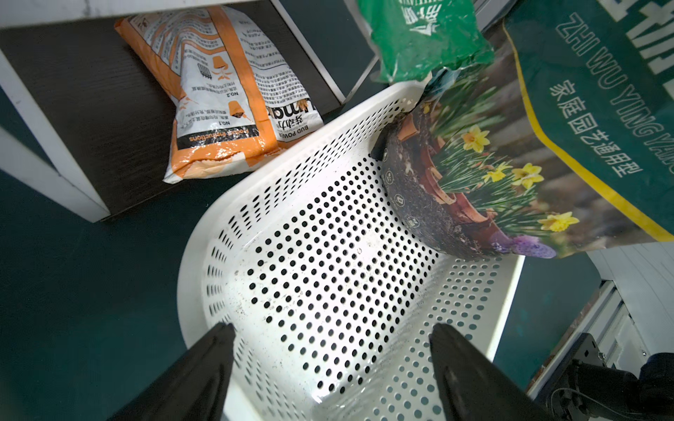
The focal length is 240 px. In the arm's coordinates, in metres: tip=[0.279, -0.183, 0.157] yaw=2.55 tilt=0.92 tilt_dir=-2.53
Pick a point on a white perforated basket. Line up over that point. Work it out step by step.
White perforated basket: pixel (305, 265)
Spot straight below the gripper: (267, 316)
Gap right in the picture ≈ 0.035 m
Gap up in the picture ≈ 0.045 m
Picture right, in the arm's axes = (cos(yaw), sin(yaw)) = (cos(2.55), sin(2.55)) = (-0.830, 0.558)
Picture up, in the arm's axes = (-sin(yaw), cos(yaw)) = (-0.558, -0.830)
Move = gap right * picture right + gap up * picture up = 0.035 * (-0.830, 0.558) + 0.045 * (-0.558, -0.830) = (-0.054, -0.018) m
New position = tip + move = (0.279, -0.183) + (-0.054, -0.018) = (0.225, -0.201) m
Length of the move = sqrt((-0.054)^2 + (-0.018)^2) = 0.057 m
Lined up to begin with (within 0.02 m)? 0.057 >= 0.02, so no
